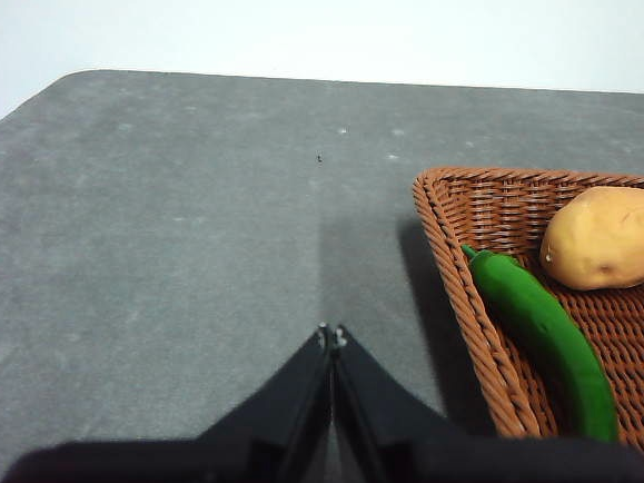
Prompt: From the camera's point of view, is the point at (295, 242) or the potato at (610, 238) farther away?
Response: the point at (295, 242)

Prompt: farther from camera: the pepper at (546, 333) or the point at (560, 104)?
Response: the point at (560, 104)

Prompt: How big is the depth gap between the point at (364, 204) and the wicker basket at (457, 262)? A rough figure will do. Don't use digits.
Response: one hundred sixty-nine millimetres

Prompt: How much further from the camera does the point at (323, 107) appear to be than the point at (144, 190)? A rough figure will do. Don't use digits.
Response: two hundred four millimetres

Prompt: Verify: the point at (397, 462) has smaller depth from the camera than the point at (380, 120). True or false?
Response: true

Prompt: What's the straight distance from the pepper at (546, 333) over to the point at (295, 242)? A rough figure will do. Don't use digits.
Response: one hundred eighty-nine millimetres

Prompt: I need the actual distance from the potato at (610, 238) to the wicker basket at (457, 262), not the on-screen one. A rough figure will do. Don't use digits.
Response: one hundred millimetres

